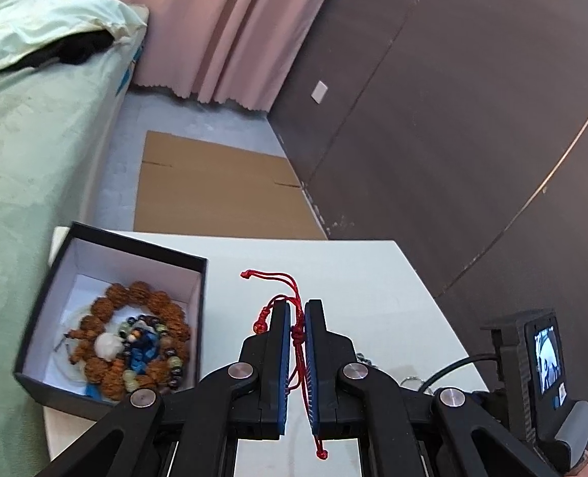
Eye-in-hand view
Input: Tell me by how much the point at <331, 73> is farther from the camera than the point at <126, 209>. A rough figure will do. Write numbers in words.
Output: Thirty-nine centimetres.
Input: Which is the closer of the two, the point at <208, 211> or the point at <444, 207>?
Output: The point at <444, 207>.
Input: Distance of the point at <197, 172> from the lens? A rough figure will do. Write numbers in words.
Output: One hundred eleven centimetres.
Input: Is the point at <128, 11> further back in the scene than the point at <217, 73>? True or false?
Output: False.
